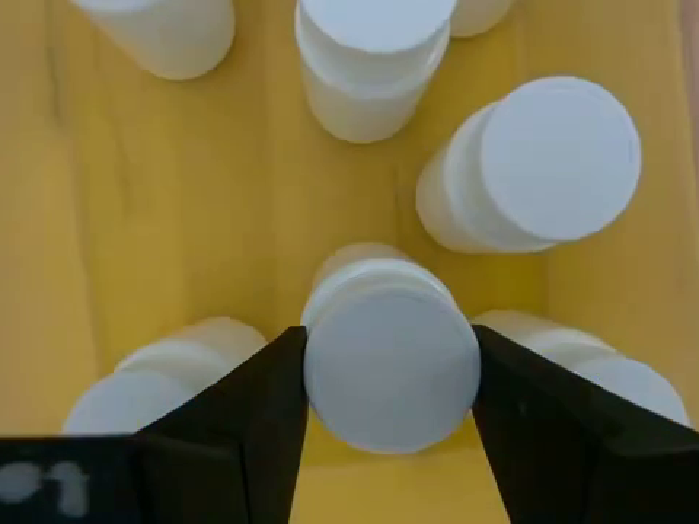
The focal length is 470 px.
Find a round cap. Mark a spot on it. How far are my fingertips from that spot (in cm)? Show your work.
Where the fingertips would meet: at (394, 349), depth ~ 11.0 cm
Round cap: at (561, 143), depth ~ 9.9 cm
Forward = object depth - fingertip depth = 9.9 - 11.0 = -1.1 cm
Right of the fingertips ~ 3.4 cm
Down from the fingertips ~ -4.5 cm
Distance = sqrt(forward**2 + right**2 + down**2) = sqrt((-1.1)**2 + 3.4**2 + (-4.5)**2) = 5.7 cm
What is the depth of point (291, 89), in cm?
17.1
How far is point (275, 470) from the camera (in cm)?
7.6
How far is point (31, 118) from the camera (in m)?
0.171
